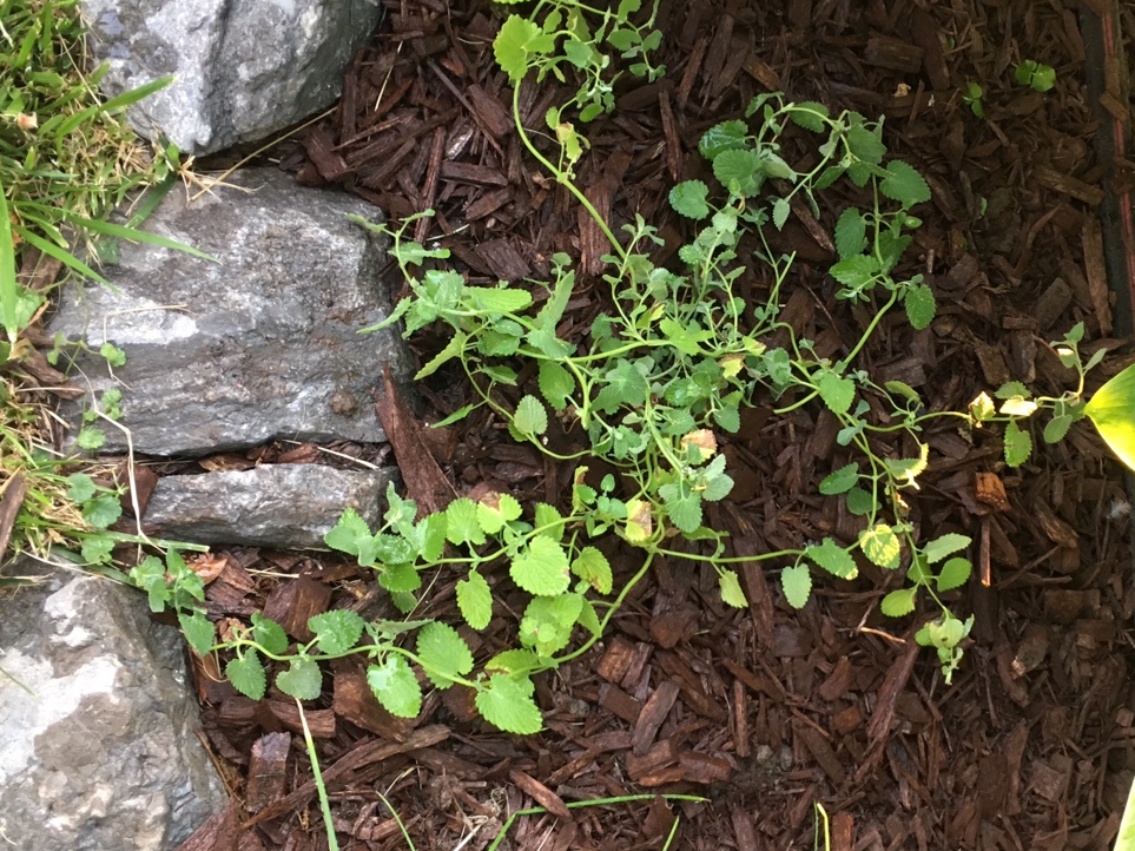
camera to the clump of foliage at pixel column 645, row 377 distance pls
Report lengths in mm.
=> It's about 666 millimeters away.
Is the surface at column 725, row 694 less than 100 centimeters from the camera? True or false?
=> True.
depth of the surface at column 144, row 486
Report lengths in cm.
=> Roughly 63.6 centimeters.
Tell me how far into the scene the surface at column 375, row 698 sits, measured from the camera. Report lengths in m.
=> I'd estimate 0.652 meters.
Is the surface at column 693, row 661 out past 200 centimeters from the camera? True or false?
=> False.
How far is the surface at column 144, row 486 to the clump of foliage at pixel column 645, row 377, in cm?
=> Roughly 22.5 centimeters.
